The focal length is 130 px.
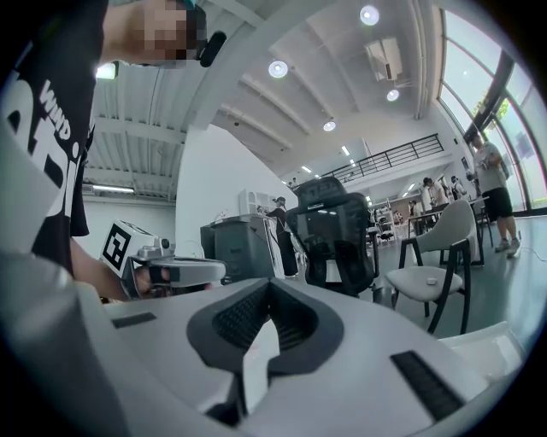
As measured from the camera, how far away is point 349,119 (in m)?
4.406

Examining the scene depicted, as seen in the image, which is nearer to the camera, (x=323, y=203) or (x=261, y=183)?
(x=323, y=203)

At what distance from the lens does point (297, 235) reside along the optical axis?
873mm

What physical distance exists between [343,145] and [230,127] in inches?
197.85

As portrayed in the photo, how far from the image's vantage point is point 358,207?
1.980ft

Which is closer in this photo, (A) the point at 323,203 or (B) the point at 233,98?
(A) the point at 323,203

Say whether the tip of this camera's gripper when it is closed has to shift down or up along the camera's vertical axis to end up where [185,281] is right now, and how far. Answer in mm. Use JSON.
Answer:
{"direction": "down", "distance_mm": 34}

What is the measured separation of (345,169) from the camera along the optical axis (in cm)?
519.5

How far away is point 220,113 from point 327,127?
4.158 metres

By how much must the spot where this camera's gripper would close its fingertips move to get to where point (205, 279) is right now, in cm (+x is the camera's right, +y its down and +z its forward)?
(-8.2, 3.3, 4.4)

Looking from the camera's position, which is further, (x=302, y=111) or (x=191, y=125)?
(x=302, y=111)

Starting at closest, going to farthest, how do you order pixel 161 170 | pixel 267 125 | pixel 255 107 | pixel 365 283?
1. pixel 365 283
2. pixel 161 170
3. pixel 255 107
4. pixel 267 125

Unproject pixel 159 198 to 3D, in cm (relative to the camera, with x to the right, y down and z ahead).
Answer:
(-357.3, -53.1, 328.6)

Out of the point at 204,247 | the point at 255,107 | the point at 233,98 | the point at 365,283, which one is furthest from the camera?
the point at 255,107

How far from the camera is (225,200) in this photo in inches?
93.49

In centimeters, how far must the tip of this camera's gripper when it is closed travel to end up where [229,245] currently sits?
117.7

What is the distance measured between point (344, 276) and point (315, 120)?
6526mm

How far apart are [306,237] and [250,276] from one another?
0.614 m

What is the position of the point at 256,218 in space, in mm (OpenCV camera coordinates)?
(-156, 28, 1273)

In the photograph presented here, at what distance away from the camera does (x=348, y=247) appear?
72.6cm

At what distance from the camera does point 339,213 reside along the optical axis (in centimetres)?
66.5

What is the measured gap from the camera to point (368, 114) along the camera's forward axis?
3.810 metres

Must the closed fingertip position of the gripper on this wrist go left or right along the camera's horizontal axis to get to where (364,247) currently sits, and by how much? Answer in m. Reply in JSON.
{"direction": "right", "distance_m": 0.560}

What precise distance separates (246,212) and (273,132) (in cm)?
486.3

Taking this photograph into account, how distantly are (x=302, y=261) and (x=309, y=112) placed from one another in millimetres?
5865

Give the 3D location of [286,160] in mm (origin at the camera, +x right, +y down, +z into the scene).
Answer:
(774, -2957, 6659)

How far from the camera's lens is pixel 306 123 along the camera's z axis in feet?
16.787
